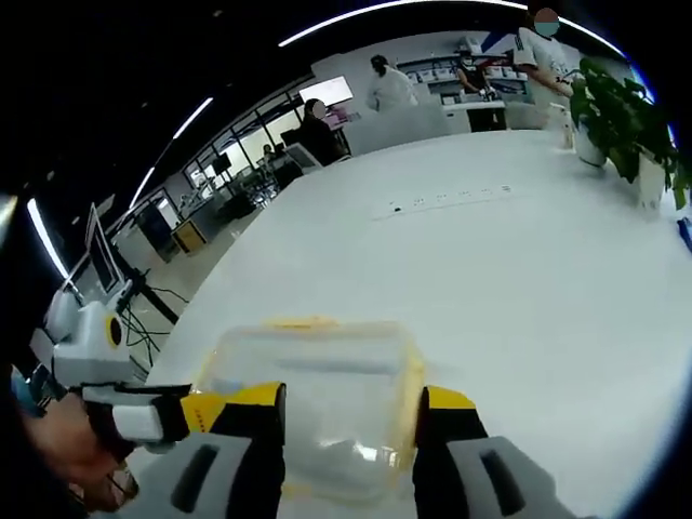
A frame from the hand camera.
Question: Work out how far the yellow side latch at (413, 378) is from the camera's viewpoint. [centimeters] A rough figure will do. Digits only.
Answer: 16

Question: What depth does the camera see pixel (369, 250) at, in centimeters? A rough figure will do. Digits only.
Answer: 33

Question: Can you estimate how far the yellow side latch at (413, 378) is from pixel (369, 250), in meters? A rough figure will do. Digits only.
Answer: 0.20

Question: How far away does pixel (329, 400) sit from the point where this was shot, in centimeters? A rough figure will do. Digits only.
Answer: 17

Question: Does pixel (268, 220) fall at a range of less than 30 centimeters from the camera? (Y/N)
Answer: N

